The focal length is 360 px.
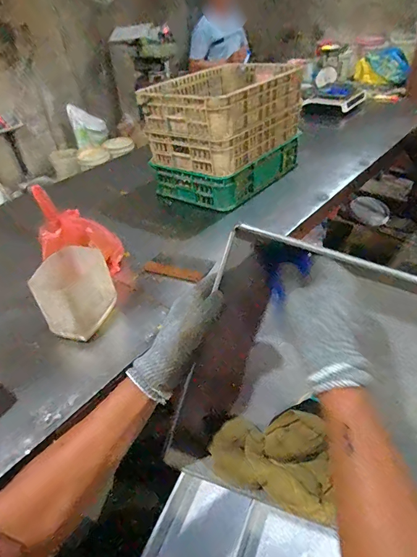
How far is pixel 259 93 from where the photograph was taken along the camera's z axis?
129.2 cm

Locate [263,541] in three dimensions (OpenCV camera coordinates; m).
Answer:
(0.098, 0.469, 0.630)

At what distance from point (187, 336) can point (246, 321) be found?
0.101 m

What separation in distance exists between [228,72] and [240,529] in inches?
68.02

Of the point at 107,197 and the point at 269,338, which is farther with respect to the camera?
the point at 107,197

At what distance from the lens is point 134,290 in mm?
1064

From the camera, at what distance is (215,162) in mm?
1323

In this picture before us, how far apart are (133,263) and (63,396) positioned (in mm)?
575

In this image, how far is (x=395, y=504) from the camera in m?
0.277

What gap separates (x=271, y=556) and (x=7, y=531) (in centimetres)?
47.4

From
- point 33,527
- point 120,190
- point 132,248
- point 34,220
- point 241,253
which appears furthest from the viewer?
point 120,190

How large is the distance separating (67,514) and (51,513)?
1.8 centimetres

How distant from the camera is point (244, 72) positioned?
170.2 cm

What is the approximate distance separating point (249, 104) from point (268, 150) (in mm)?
258

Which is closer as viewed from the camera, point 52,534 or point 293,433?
point 52,534

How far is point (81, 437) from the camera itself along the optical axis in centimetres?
39.4

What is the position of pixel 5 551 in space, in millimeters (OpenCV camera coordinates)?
(-187, 252, 329)

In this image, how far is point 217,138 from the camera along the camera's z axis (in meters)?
1.273

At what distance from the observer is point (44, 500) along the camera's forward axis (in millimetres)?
362

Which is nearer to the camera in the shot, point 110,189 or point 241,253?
point 241,253

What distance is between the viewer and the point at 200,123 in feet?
4.115

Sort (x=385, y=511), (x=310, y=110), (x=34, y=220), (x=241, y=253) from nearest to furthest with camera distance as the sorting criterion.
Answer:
(x=385, y=511) < (x=241, y=253) < (x=34, y=220) < (x=310, y=110)

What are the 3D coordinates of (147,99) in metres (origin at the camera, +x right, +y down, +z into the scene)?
(-0.219, -0.648, 1.336)
